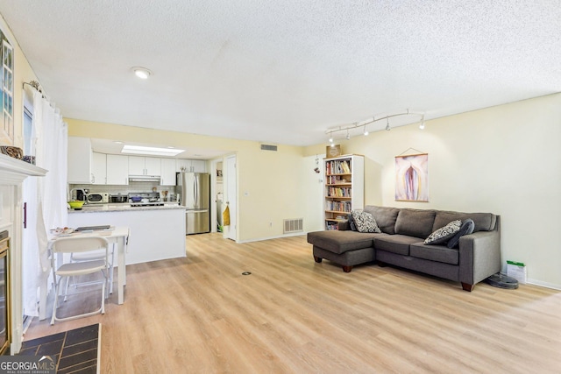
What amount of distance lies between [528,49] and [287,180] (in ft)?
16.8

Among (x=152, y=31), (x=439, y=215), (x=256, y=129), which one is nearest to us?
(x=152, y=31)

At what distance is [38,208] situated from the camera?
247cm

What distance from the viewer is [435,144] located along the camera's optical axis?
437 centimetres

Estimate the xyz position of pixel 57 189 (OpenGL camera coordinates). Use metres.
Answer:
(-2.72, -0.03, -3.17)

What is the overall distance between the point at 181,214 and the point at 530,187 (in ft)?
17.7

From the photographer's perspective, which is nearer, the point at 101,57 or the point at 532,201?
the point at 101,57

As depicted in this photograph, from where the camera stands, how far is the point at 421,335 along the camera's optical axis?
2240mm

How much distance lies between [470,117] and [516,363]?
332cm

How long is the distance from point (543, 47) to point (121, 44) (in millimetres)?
3472

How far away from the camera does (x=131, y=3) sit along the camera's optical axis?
1654 mm

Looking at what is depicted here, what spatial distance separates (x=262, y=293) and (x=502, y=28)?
3.32 meters

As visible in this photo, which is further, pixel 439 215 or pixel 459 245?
pixel 439 215

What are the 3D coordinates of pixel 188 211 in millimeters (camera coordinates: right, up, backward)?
(-2537, -673, -7121)

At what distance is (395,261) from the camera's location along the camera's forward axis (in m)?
3.92

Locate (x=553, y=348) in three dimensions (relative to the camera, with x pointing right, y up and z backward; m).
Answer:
(2.15, -1.27, -2.04)

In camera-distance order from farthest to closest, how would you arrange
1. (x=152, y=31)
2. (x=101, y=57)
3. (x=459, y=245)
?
(x=459, y=245), (x=101, y=57), (x=152, y=31)

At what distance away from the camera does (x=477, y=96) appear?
330 cm

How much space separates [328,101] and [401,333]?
2.74m

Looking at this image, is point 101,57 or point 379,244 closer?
point 101,57

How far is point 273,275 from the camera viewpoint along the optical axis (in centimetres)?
380

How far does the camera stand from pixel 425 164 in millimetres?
4496

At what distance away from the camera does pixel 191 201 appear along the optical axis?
7195 millimetres
